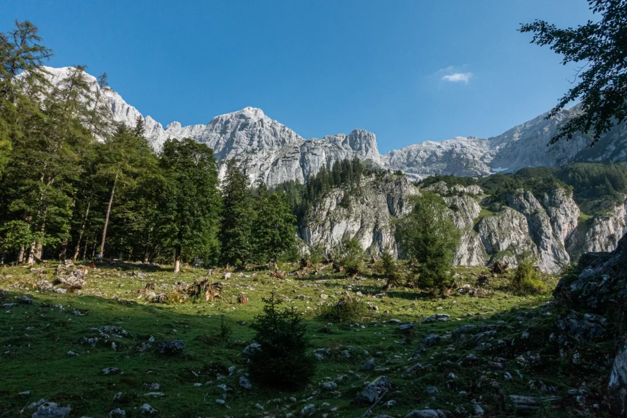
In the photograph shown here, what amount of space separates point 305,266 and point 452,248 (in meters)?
18.3

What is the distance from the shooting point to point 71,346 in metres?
9.76

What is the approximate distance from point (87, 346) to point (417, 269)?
930 inches

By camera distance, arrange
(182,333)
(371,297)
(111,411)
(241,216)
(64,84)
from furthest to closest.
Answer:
(241,216)
(64,84)
(371,297)
(182,333)
(111,411)

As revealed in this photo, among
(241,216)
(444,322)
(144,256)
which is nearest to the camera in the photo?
(444,322)

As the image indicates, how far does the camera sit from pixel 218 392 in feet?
25.1

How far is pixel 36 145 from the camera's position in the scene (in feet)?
85.9

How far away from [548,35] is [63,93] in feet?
121

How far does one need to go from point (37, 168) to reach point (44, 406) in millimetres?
27400

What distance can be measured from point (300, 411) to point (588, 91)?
1274 centimetres

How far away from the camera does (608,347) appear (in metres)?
7.30

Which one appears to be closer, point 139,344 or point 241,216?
point 139,344

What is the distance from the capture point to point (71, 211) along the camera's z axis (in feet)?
88.1

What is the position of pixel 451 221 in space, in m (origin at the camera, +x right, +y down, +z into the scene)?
(12.85, 1.17, 28.72)

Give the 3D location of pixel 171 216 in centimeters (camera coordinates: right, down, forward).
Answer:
(-1292, 67, 2805)

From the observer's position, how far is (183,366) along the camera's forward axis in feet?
28.9

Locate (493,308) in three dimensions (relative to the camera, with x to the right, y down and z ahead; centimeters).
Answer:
(1193, 660, 2048)

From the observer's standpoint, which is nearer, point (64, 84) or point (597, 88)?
point (597, 88)

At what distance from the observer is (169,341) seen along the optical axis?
32.3 feet

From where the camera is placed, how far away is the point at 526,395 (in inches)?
253

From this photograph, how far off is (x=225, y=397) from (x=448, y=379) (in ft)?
17.6

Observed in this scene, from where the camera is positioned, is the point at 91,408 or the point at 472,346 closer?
the point at 91,408

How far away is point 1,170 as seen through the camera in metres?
22.2
